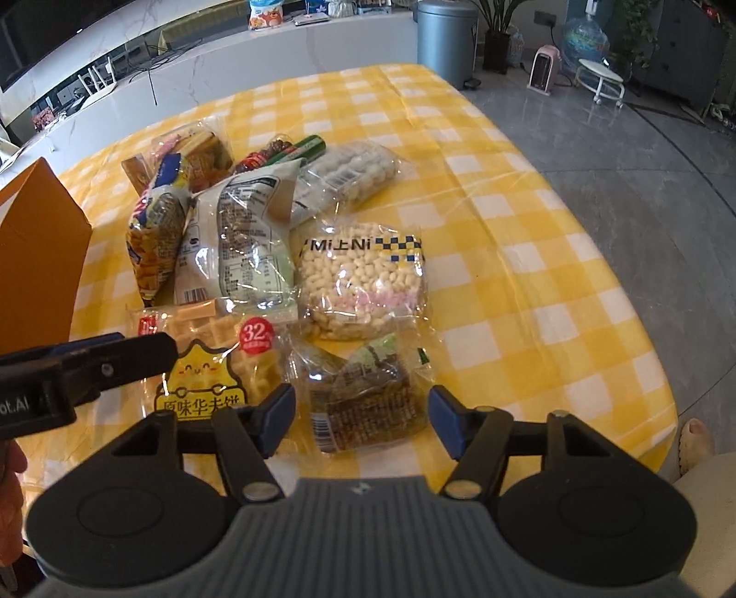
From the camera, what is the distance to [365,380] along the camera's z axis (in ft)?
0.54

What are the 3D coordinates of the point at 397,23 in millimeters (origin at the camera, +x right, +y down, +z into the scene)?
(143, -1211, 1075)

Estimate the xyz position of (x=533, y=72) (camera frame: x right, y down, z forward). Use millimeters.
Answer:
(766, -1080, 1143)

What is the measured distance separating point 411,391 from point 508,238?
5.76 inches

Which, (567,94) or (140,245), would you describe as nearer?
(140,245)

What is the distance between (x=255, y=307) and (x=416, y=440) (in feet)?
0.37

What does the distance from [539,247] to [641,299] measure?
68.3cm

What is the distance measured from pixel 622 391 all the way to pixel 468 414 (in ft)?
0.53

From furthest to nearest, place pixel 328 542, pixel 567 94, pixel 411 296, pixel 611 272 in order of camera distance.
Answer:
pixel 567 94, pixel 611 272, pixel 411 296, pixel 328 542

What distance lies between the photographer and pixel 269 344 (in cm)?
16.7

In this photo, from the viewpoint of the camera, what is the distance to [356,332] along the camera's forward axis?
0.20 metres

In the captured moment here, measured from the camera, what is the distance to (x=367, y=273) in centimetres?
20.6

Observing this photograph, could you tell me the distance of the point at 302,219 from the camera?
9.19 inches

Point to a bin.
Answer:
(446, 36)

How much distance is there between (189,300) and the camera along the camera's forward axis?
0.682 ft

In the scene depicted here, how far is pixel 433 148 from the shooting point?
30.3cm

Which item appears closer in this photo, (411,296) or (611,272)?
(411,296)

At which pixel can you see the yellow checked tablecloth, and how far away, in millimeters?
[528,275], 223 millimeters

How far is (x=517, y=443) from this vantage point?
0.08m
